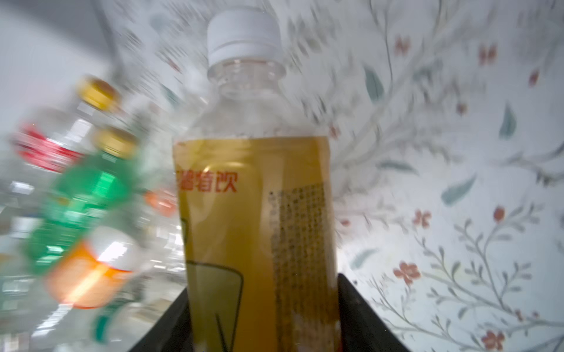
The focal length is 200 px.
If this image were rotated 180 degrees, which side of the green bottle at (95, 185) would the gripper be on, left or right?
Left

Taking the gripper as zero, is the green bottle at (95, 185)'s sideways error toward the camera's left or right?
Left

